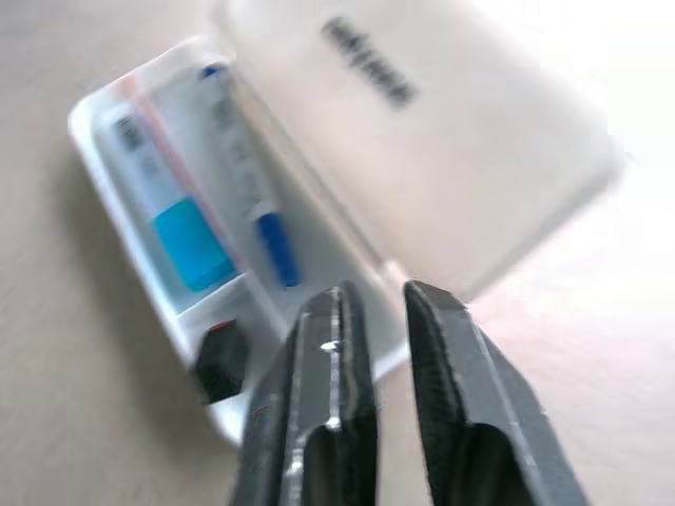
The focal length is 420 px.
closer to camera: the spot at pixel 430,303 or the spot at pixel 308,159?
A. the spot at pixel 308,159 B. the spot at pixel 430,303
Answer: B. the spot at pixel 430,303
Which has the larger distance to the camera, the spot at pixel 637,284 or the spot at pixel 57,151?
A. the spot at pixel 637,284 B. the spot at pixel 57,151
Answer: B. the spot at pixel 57,151
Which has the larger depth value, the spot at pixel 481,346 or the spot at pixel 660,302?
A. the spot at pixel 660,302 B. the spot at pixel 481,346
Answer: A. the spot at pixel 660,302
